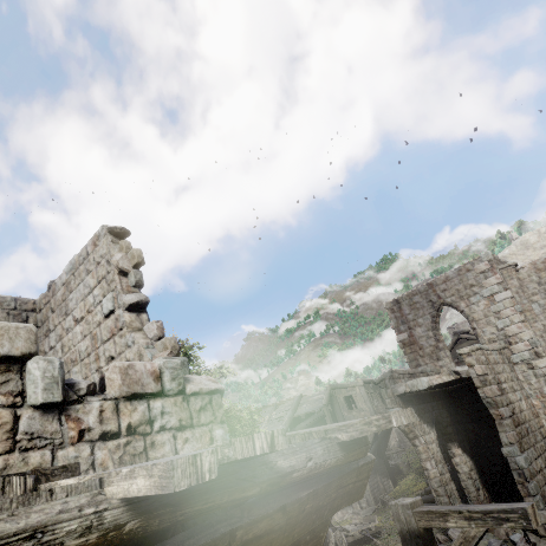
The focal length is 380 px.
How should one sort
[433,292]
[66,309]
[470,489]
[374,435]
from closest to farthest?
[66,309], [470,489], [433,292], [374,435]

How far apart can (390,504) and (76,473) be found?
3799mm

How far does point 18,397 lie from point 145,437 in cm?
139

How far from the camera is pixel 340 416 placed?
2628 centimetres

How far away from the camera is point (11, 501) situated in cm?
133

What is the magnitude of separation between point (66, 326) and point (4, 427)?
541 centimetres

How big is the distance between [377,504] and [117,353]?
2457cm

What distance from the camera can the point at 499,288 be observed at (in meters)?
19.5

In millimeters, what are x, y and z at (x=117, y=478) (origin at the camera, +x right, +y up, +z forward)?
(-708, -939, 1577)

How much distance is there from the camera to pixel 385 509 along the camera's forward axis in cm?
2253

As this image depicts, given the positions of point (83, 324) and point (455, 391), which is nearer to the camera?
point (83, 324)

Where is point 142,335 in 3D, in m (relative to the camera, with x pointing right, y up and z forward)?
(-2.28, -1.10, 6.30)

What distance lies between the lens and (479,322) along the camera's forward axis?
1987 centimetres

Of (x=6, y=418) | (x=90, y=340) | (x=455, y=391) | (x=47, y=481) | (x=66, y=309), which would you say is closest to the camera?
(x=47, y=481)

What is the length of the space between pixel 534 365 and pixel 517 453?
18.8ft

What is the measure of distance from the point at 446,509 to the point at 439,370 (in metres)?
17.8

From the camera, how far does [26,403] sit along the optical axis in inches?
128

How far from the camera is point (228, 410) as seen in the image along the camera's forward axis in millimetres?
11661

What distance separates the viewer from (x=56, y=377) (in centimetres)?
349

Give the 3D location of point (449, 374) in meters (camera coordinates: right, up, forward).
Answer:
(7.09, -4.19, 15.74)

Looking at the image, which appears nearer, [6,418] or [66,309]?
[6,418]

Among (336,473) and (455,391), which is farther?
(455,391)

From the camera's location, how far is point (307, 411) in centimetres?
2500
